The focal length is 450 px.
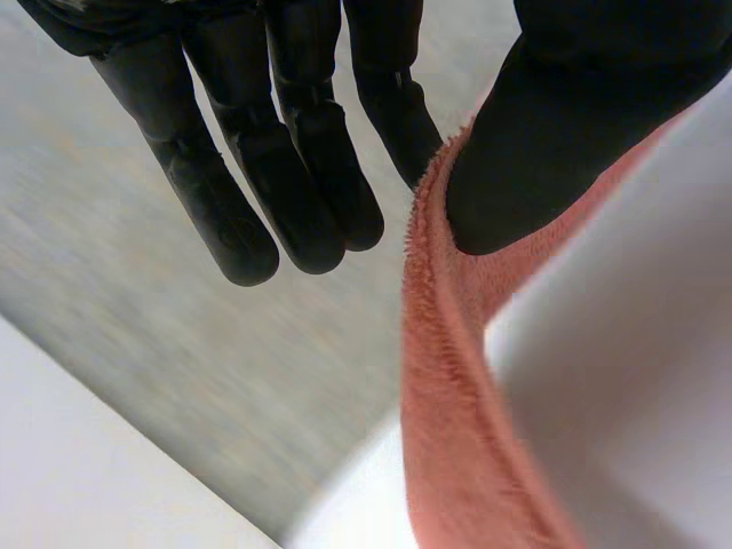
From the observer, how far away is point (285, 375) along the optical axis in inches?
25.02

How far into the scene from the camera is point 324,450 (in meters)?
0.644

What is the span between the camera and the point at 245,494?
0.633 meters

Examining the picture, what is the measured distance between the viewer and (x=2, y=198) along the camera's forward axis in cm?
58.5

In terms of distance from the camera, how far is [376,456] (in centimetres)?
58.7

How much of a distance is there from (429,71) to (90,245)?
1.736 feet

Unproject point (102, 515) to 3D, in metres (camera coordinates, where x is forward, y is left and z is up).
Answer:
(0.474, 0.282, -0.253)

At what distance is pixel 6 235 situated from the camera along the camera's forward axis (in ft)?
1.926

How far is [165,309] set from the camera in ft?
2.013

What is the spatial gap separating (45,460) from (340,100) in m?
0.567

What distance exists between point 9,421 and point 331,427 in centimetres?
38.1

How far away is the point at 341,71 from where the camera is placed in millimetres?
629

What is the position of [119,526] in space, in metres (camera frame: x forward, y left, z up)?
(0.476, 0.265, -0.266)

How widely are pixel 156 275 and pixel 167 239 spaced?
51 millimetres

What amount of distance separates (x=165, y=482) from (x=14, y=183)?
438 millimetres

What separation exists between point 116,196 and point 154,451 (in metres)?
0.348

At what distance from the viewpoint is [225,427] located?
0.628 m

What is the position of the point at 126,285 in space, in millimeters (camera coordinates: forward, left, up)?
(607, 327, -10)
